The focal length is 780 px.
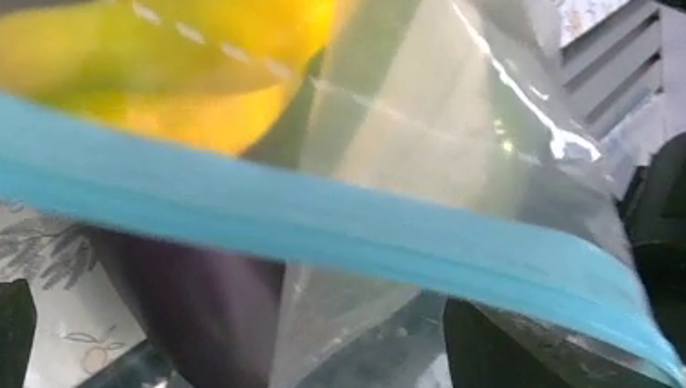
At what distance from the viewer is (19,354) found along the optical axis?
0.450ft

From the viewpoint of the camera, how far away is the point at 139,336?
240 millimetres

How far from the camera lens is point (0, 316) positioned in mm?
126

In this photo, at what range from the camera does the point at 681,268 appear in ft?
0.963

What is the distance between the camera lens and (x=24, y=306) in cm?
14.2

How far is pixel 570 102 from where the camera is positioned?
19.33 inches

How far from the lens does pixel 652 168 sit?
330 millimetres

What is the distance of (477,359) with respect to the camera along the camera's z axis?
13.4cm

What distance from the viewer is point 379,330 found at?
1.108 ft
